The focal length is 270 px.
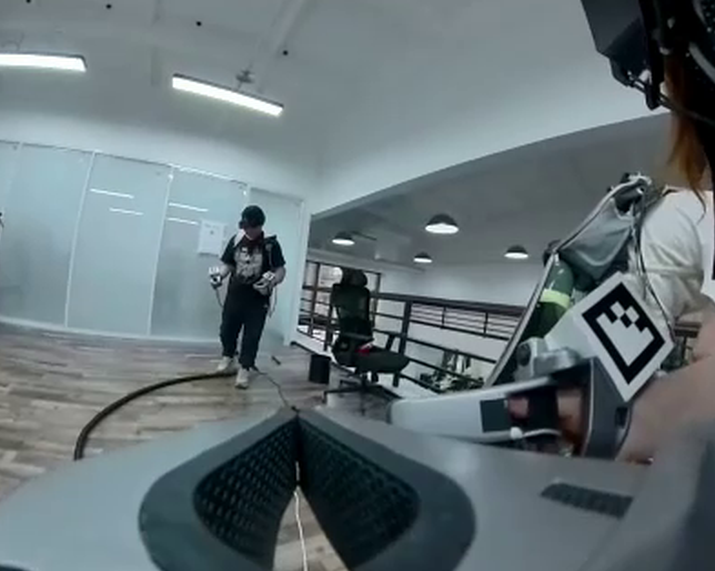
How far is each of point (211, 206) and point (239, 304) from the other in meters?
1.886

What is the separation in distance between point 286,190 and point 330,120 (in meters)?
1.394

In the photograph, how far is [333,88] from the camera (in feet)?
11.082

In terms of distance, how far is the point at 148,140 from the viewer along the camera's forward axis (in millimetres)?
2803

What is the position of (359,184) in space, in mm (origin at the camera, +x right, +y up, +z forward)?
(53, 1335, 3531)

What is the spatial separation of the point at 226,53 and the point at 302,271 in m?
3.353

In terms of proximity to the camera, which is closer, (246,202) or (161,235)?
(161,235)

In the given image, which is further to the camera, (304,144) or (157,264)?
(304,144)

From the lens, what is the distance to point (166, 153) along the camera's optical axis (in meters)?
2.982

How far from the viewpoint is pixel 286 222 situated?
4.199 meters

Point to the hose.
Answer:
(128, 397)

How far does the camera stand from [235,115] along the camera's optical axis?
349.5 centimetres

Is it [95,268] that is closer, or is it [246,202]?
[95,268]

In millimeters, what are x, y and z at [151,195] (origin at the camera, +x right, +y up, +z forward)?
(-2734, 1229, 2924)

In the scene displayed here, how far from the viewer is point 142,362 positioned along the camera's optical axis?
88.87 inches

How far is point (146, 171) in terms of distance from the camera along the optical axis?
284.3 cm

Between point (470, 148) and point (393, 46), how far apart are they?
5.642ft

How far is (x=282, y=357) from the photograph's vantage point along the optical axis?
3.561 metres
